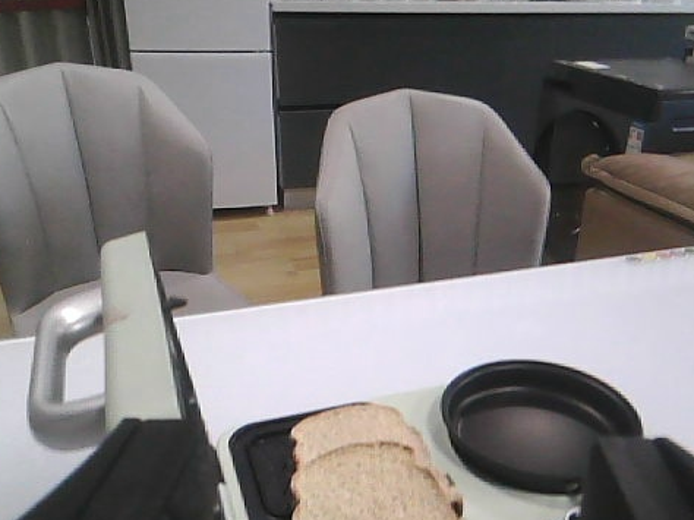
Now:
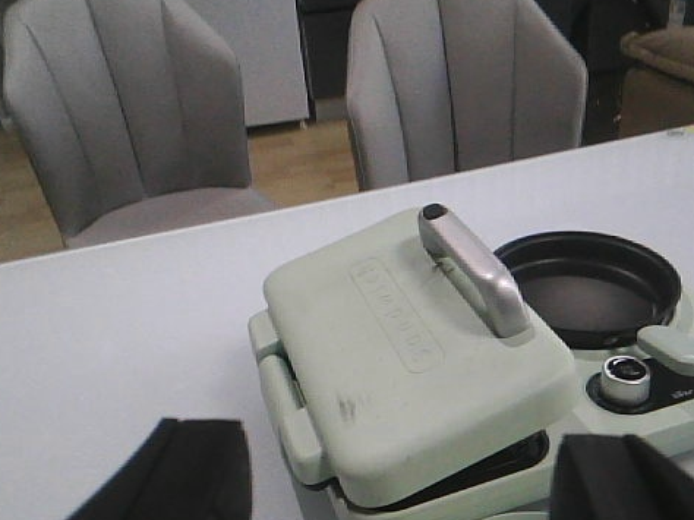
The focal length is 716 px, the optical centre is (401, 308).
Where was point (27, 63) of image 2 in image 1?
out of view
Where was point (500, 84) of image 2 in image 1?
[466, 196]
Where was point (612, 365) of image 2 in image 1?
[573, 519]
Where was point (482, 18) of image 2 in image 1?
[453, 133]
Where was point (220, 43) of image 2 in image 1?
[194, 134]
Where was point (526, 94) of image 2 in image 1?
[491, 207]
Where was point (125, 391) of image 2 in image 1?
hidden
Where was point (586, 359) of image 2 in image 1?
[546, 507]
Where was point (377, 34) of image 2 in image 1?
[350, 140]
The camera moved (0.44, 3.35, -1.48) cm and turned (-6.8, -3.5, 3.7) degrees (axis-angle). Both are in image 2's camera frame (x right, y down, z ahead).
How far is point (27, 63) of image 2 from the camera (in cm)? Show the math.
In image 1: out of view, so can't triangulate
Depth by eye ~ 144.9 cm
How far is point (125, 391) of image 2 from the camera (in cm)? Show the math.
In image 1: hidden, so can't triangulate
Depth by eye ~ 64.0 cm
